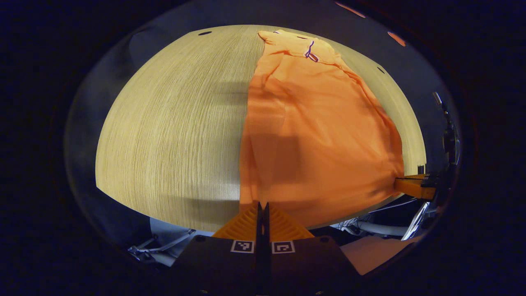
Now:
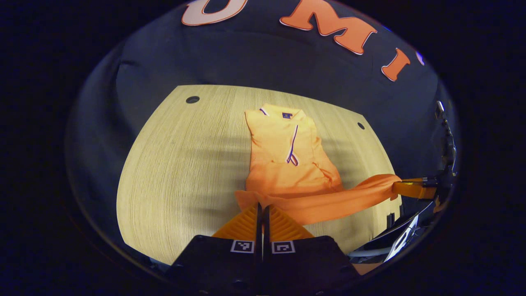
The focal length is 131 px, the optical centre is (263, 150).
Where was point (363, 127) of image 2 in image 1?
[383, 72]
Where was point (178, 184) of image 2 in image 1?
[177, 77]
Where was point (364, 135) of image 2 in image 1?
[382, 77]
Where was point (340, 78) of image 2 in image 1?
[351, 24]
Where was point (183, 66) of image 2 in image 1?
[194, 15]
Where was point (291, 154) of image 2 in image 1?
[309, 56]
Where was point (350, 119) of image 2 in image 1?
[367, 62]
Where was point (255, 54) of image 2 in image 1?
out of view
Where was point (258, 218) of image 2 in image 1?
on the gripper
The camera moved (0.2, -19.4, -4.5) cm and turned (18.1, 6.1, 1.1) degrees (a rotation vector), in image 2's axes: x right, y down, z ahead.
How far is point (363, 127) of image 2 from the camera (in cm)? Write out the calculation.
Match in image 1: (383, 72)
Lens distortion: too large to triangulate
Depth by eye ≈ 58.5 cm
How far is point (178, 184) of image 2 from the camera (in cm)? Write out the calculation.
Match in image 1: (177, 77)
Lens distortion: too large to triangulate
Depth by eye ≈ 25.3 cm
